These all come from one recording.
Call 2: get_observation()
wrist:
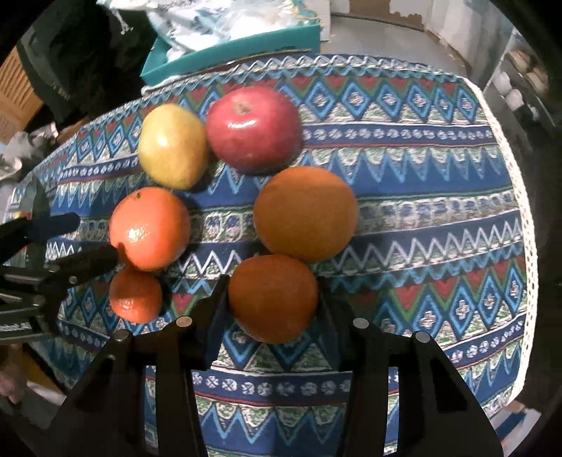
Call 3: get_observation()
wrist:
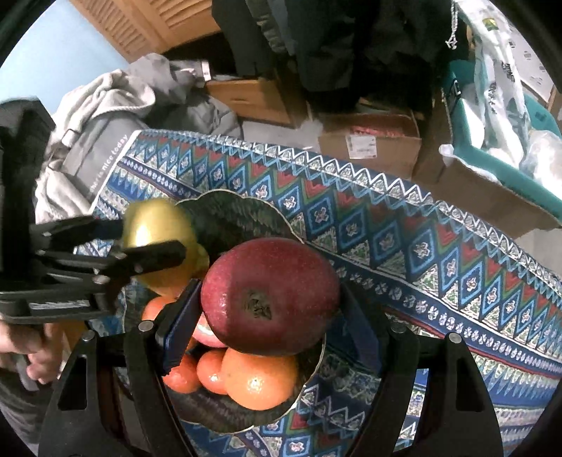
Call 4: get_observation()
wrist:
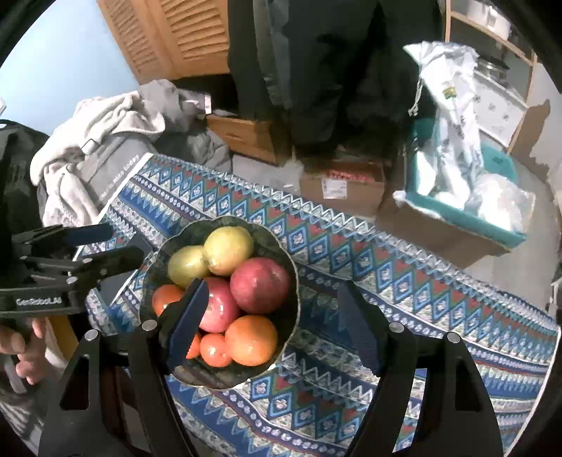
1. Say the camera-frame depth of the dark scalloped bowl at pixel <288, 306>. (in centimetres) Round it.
24
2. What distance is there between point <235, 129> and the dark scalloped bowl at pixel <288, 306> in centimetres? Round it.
75
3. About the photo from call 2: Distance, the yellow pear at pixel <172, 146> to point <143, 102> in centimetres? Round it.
14
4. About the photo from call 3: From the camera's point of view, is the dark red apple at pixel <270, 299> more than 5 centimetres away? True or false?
True.
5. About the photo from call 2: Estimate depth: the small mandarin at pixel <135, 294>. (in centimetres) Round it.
13
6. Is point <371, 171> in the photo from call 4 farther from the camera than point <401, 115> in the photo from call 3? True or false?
True.
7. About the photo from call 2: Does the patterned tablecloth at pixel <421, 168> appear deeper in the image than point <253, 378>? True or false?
True.
